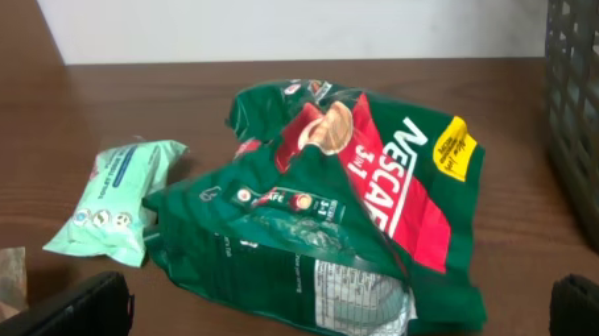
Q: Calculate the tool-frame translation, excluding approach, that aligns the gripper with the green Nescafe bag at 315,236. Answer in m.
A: Left: 0.013 m; down: 0.075 m.
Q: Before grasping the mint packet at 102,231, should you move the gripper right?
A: Nope.
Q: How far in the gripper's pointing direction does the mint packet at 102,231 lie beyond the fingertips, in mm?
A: ~192 mm.
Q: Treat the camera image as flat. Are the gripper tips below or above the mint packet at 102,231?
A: Below.
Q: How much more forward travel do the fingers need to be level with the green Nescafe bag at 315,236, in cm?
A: ~11.7 cm.
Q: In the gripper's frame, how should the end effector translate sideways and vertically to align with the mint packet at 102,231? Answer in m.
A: Left: 0.182 m; down: 0.130 m.
